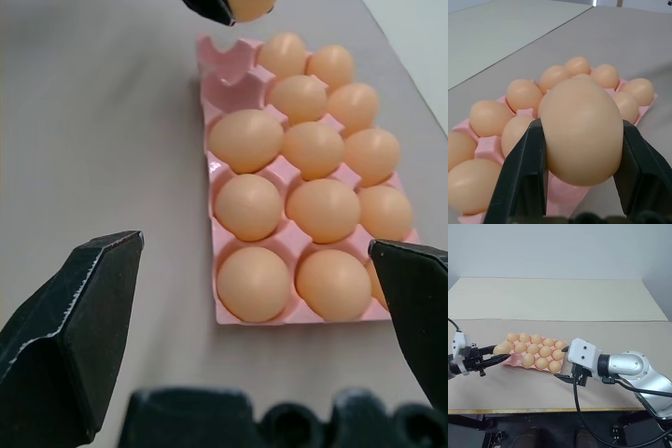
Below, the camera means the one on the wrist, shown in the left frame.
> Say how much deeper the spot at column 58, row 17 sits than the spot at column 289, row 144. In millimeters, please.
63
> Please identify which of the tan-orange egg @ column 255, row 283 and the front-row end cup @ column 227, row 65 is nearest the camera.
tan-orange egg
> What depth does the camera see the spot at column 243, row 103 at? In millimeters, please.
274
